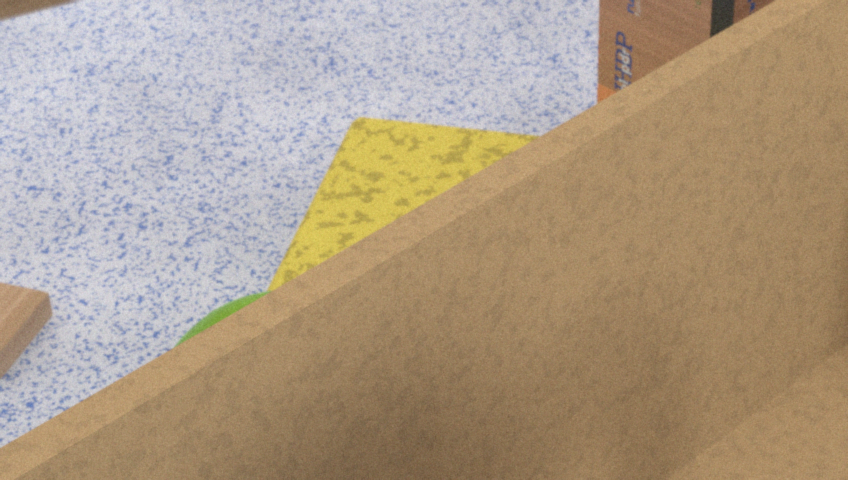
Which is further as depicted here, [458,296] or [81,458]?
[458,296]

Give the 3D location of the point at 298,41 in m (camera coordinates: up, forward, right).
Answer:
(0.069, 0.681, -0.043)

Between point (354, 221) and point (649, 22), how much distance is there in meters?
0.095

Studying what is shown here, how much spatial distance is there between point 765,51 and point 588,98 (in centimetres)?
20.4

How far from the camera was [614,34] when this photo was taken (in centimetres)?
52.0

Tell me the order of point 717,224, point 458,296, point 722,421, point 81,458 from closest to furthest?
point 81,458, point 458,296, point 717,224, point 722,421

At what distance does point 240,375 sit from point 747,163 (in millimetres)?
151

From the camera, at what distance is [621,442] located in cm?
47.1

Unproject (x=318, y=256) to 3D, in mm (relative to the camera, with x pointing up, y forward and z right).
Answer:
(-4, 519, -28)

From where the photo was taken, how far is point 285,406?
14.76 inches

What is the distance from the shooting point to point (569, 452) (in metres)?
0.456

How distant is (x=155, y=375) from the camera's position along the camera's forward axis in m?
0.352

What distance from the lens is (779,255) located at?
0.487m

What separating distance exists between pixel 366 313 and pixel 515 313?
1.86 inches

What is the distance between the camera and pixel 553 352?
1.422ft

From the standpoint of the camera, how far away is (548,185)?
15.96 inches

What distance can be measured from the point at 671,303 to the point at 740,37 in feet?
0.212

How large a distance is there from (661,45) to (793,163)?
0.055 metres

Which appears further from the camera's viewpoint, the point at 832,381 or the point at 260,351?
the point at 832,381

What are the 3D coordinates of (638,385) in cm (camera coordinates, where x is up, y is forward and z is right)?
(-3.4, 46.5, 5.1)

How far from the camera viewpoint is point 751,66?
44.1 cm

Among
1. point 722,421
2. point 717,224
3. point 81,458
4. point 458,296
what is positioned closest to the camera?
point 81,458
